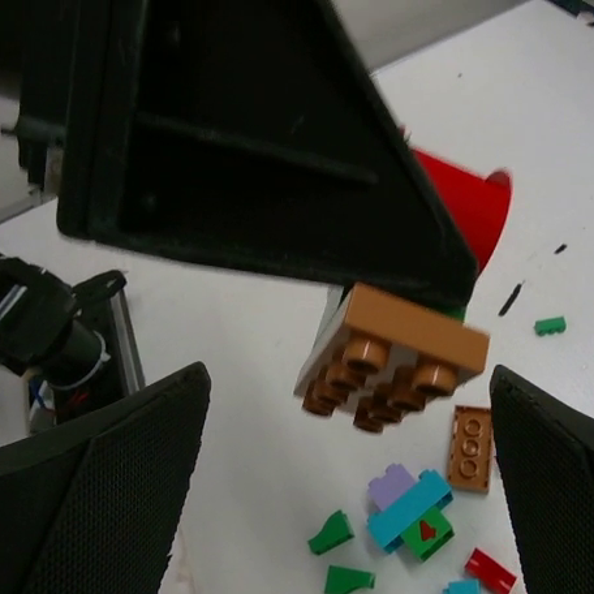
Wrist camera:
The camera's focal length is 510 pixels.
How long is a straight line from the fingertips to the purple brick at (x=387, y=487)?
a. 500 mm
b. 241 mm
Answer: b
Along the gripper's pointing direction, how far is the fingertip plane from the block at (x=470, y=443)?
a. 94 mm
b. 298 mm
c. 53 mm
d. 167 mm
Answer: a
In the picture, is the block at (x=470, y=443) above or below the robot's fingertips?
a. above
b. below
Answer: b
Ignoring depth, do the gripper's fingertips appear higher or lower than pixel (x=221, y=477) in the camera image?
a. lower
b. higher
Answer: b
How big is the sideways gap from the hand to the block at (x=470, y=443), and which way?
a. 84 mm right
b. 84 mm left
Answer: a
